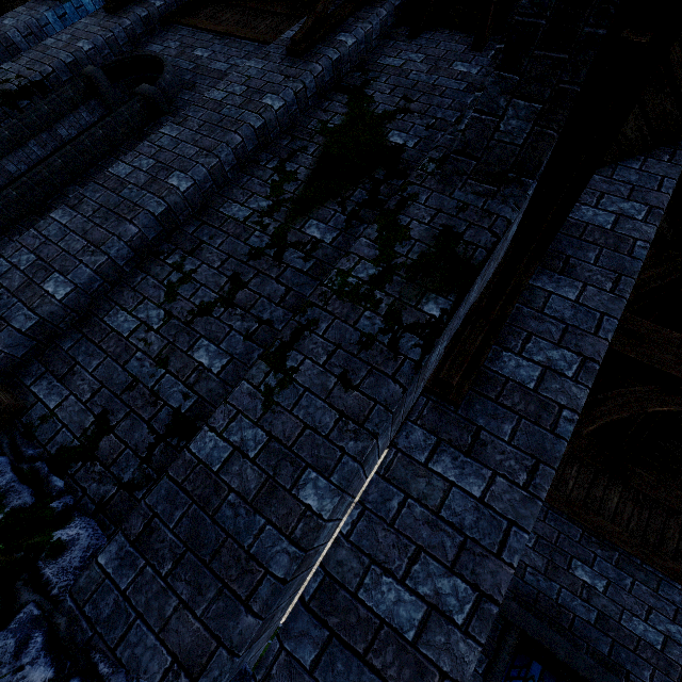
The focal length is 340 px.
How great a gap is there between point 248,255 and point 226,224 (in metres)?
0.52

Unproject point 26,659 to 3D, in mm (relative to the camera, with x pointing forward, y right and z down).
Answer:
(1649, -1523, 1539)

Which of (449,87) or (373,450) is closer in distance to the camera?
(373,450)

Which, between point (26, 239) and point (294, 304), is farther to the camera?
point (26, 239)

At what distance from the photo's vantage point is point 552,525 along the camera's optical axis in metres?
4.50

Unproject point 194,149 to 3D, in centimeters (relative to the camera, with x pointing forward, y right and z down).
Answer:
(363, -156, -204)

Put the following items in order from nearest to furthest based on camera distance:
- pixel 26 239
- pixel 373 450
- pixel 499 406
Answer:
1. pixel 499 406
2. pixel 373 450
3. pixel 26 239

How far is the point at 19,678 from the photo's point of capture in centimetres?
160

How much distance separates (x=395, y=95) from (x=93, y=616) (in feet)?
17.8

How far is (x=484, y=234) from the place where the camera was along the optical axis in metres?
2.67

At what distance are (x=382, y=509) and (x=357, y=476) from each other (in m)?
0.34

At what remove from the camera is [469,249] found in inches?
103

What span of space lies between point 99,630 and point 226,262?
2.69 m

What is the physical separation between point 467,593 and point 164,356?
2.64 m

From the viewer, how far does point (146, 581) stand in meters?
1.86

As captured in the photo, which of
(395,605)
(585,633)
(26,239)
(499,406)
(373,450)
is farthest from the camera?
(585,633)

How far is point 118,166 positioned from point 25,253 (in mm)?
1277

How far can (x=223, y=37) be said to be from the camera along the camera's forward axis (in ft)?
17.7

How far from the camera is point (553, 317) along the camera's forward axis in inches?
90.2

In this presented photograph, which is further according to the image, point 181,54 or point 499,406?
point 181,54

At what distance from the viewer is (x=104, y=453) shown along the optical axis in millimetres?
2521

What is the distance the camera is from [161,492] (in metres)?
2.06

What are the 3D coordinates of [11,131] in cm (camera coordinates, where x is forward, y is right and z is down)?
(438, -424, -269)
